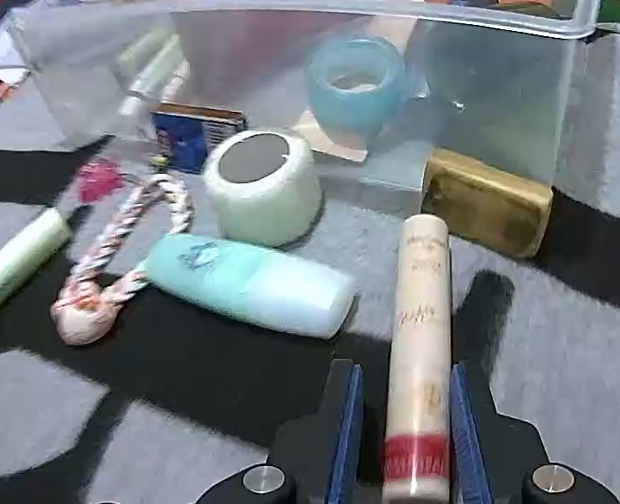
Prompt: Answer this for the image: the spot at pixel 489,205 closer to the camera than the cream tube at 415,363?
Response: No

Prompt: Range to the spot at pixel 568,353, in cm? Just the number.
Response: 13.2

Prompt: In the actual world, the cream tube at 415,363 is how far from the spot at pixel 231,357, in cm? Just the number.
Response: 6.0

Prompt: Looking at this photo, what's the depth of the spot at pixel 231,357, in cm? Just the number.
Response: 15.5

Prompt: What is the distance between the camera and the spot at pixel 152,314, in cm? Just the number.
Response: 17.2

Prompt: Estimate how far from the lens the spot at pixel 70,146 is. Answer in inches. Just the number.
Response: 10.4

